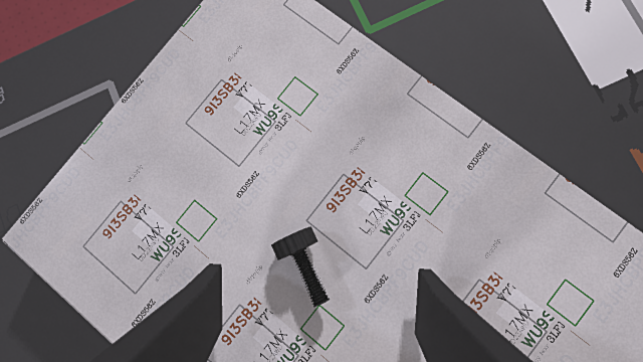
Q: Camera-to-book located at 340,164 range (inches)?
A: approximately 6.0 in
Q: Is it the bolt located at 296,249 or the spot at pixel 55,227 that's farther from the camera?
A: the spot at pixel 55,227
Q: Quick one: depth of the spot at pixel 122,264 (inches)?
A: approximately 6.0 in
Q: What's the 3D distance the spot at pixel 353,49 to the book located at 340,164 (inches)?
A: approximately 1.7 in
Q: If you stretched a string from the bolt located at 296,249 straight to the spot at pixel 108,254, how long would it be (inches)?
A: approximately 2.8 in
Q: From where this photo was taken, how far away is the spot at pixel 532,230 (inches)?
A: approximately 5.7 in
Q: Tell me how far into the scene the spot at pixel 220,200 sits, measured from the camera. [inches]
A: approximately 6.0 in
